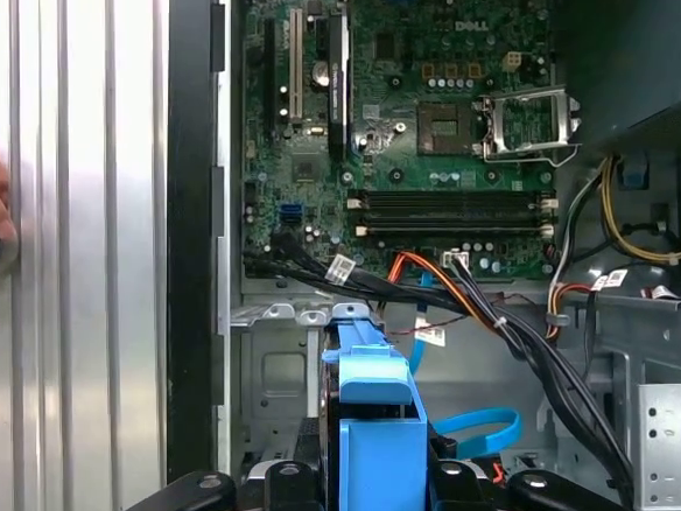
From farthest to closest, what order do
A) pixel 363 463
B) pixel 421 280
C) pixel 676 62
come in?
1. pixel 421 280
2. pixel 676 62
3. pixel 363 463

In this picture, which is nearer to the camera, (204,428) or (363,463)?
(363,463)

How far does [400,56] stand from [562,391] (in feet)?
0.884

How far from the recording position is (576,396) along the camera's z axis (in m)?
0.278

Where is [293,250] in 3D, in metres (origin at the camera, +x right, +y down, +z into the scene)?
(-0.031, -0.003, 0.308)

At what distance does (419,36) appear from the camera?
369 millimetres

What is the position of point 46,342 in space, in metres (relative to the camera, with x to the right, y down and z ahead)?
(-0.242, 0.071, 0.371)

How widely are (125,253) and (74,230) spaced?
4.7 cm

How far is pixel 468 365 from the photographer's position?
379 mm

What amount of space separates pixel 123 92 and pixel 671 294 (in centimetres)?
43.8

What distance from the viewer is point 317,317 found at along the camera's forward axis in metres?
0.217

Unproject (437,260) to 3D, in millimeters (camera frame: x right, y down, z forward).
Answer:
(73, 4, 347)

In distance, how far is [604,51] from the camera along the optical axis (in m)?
0.313

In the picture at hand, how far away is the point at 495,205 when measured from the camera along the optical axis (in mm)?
357

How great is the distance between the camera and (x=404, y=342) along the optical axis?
0.314 m

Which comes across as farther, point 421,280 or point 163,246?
point 163,246

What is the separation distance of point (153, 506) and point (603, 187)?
0.361 meters

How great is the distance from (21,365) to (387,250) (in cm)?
31.3

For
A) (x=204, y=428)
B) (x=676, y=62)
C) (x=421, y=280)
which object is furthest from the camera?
(x=421, y=280)

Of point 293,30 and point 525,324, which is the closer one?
point 525,324

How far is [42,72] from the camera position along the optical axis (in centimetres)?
38.1

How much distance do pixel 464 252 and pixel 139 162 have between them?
0.271 m

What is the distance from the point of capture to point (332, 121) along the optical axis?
29.5 centimetres
